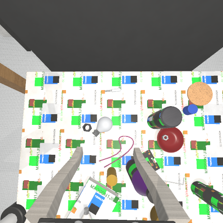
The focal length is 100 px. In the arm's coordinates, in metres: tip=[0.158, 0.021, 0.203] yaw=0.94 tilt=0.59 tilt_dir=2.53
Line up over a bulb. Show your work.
Bulb: pixel (103, 126)
Where the gripper would land: (109, 139)
Offset right in the image: about -0.022 m
Offset up in the image: about 0.049 m
Image right, in the arm's axes = (cos(yaw), sin(yaw)) = (cos(0.94), sin(0.94)) = (0.590, 0.808)
Image up, in the arm's axes = (-sin(yaw), cos(yaw)) = (-0.808, 0.590)
Move = offset right * image right + offset up * image up = -0.022 * (0.590, 0.808) + 0.049 * (-0.808, 0.590) = (-0.053, 0.011) m
Target = tip + move = (0.158, 0.021) + (-0.053, 0.011) = (0.105, 0.032) m
Length of the move = sqrt((-0.053)^2 + 0.011^2) = 0.054 m
Already lined up (within 0.02 m)? 0.054 >= 0.02, so no
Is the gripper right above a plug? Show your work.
Plug: pixel (113, 90)
Where the gripper would land: (109, 139)
Offset right in the image: about 0.017 m
Offset up in the image: about 0.203 m
Image right, in the arm's axes = (cos(yaw), sin(yaw)) = (cos(0.94), sin(0.94)) = (0.590, 0.808)
Image up, in the arm's axes = (-sin(yaw), cos(yaw)) = (-0.808, 0.590)
Move = offset right * image right + offset up * image up = 0.017 * (0.590, 0.808) + 0.203 * (-0.808, 0.590) = (-0.154, 0.134) m
Target = tip + move = (0.158, 0.021) + (-0.154, 0.134) = (0.004, 0.155) m
Length of the move = sqrt((-0.154)^2 + 0.134^2) = 0.204 m
Lined up (within 0.02 m)? 0.204 >= 0.02, so no
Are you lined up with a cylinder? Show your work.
Cylinder: pixel (111, 176)
Where the gripper would land: (109, 139)
Offset right in the image: about 0.008 m
Offset up in the image: about -0.120 m
Image right, in the arm's axes = (cos(yaw), sin(yaw)) = (cos(0.94), sin(0.94)) = (0.590, 0.808)
Image up, in the arm's axes = (-sin(yaw), cos(yaw)) = (-0.808, 0.590)
Move = offset right * image right + offset up * image up = 0.008 * (0.590, 0.808) + (-0.120) * (-0.808, 0.590) = (0.102, -0.064) m
Target = tip + move = (0.158, 0.021) + (0.102, -0.064) = (0.260, -0.043) m
Length of the move = sqrt(0.102^2 + (-0.064)^2) = 0.120 m
Lined up (within 0.02 m)? 0.120 >= 0.02, so no
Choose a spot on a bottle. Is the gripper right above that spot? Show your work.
Bottle: pixel (137, 180)
Where the gripper would land: (109, 139)
Offset right in the image: about 0.076 m
Offset up in the image: about -0.101 m
Image right, in the arm's axes = (cos(yaw), sin(yaw)) = (cos(0.94), sin(0.94)) = (0.590, 0.808)
Image up, in the arm's axes = (-sin(yaw), cos(yaw)) = (-0.808, 0.590)
Move = offset right * image right + offset up * image up = 0.076 * (0.590, 0.808) + (-0.101) * (-0.808, 0.590) = (0.126, 0.002) m
Target = tip + move = (0.158, 0.021) + (0.126, 0.002) = (0.284, 0.023) m
Length of the move = sqrt(0.126^2 + 0.002^2) = 0.126 m
Lined up (within 0.02 m)? 0.126 >= 0.02, so no
